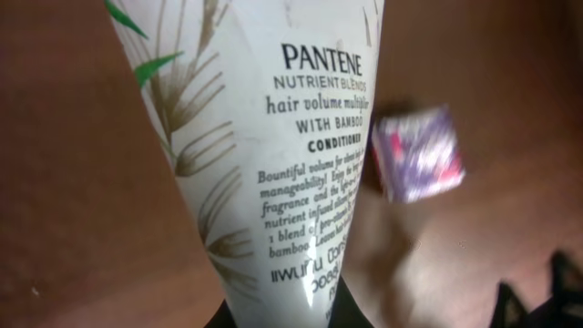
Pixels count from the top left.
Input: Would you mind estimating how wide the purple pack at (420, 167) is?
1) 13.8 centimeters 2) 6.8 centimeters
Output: 1
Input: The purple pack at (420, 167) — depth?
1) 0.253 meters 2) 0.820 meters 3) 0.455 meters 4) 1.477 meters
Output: 3
